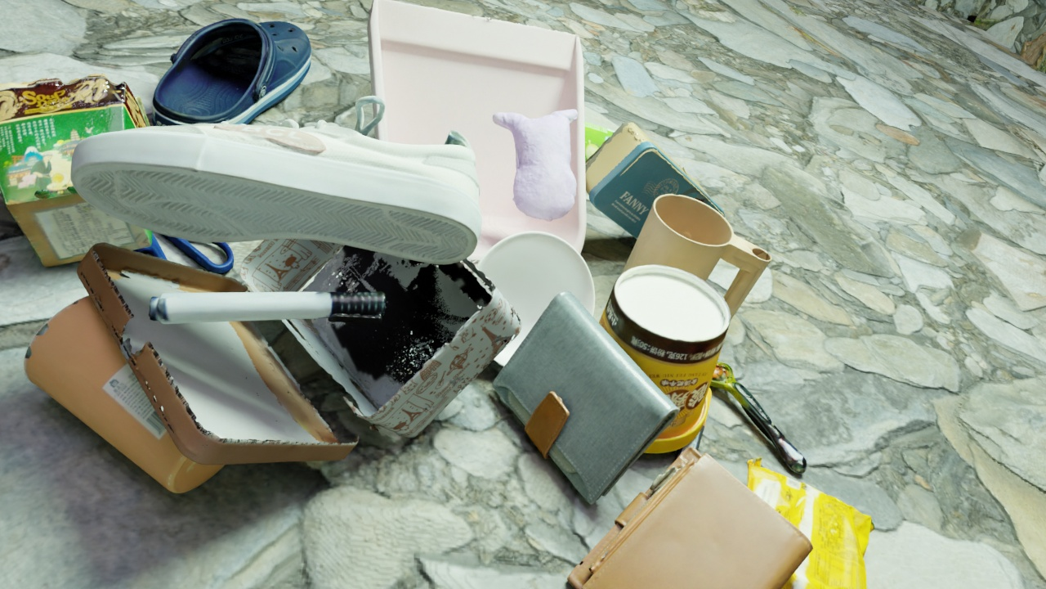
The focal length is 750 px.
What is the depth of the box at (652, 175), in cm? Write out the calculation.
Opposite edges: (627, 122), (721, 214)
True size across the view ~ 14.0 cm
Size in the image = sqrt((721 - 627)**2 + (214 - 122)**2) = 132 px
Distance from the camera = focal length * true size / size in the image = 750 * 14.0 / 132 = 79.5 cm
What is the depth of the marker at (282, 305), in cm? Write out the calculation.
Opposite edges: (149, 307), (386, 307)
True size across the view ~ 13.8 cm
Size in the image = 386 - 149 = 237 px
Distance from the camera = focal length * true size / size in the image = 750 * 13.8 / 237 = 43.7 cm
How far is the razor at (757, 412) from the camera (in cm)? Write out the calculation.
Opposite edges: (714, 371), (806, 469)
True size across the view ~ 12.1 cm
Size in the image = sqrt((806 - 714)**2 + (469 - 371)**2) = 134 px
Distance from the camera = focal length * true size / size in the image = 750 * 12.1 / 134 = 67.7 cm
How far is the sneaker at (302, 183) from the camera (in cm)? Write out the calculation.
Opposite edges: (72, 163), (480, 202)
True size across the view ~ 25.6 cm
Size in the image = sqrt((480 - 72)**2 + (202 - 163)**2) = 410 px
Distance from the camera = focal length * true size / size in the image = 750 * 25.6 / 410 = 46.8 cm
